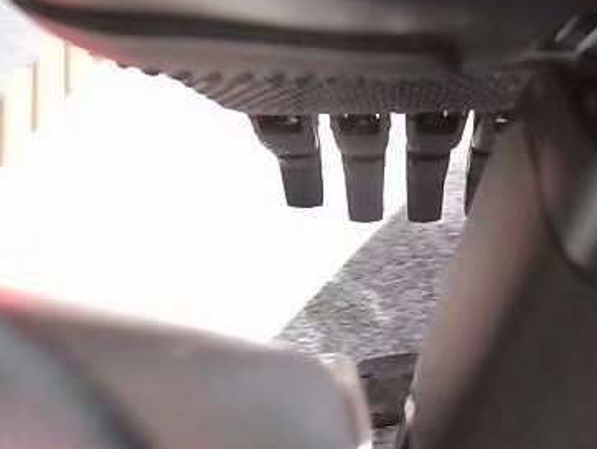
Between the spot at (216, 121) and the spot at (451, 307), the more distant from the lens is the spot at (216, 121).
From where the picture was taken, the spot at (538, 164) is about 59mm away.
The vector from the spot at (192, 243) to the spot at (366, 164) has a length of 510mm.
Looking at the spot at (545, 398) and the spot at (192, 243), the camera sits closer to the spot at (545, 398).
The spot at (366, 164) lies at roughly 140mm from the camera.
